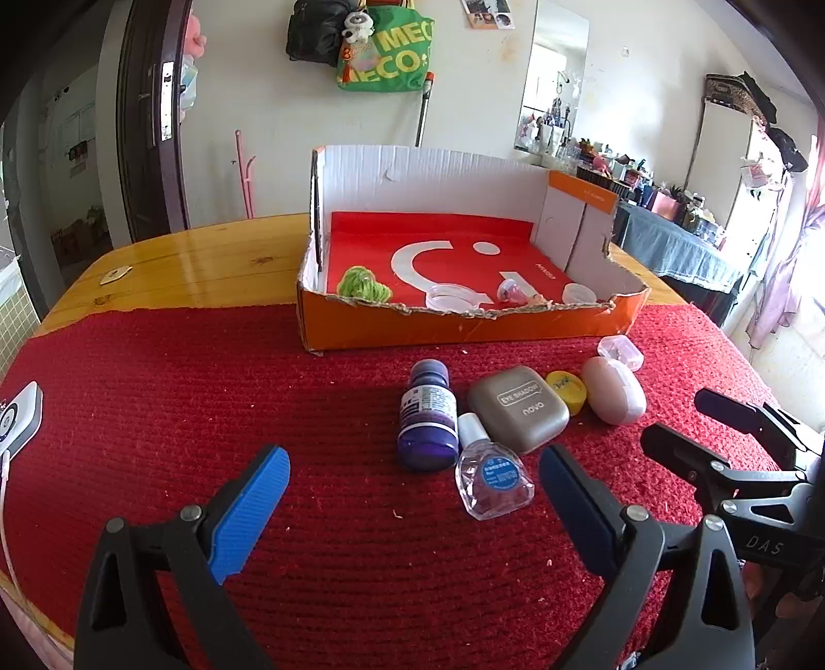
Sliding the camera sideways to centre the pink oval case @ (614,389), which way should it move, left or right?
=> right
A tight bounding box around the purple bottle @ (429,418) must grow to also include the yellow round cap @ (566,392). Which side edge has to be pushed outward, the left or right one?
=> right
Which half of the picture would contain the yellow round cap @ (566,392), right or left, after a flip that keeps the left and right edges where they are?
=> right
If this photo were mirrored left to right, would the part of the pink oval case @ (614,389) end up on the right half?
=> no
